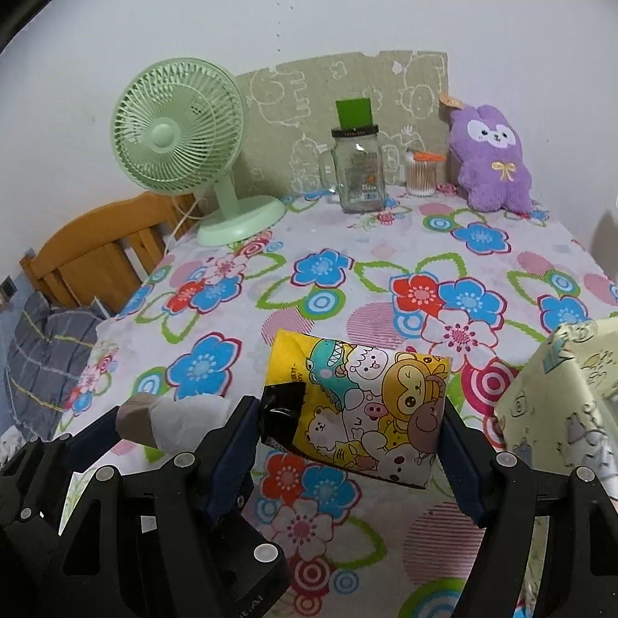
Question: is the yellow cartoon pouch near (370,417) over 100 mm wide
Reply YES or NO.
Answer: NO

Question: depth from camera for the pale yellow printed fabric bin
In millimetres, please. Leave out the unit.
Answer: 122

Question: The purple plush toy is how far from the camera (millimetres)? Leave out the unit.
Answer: 376

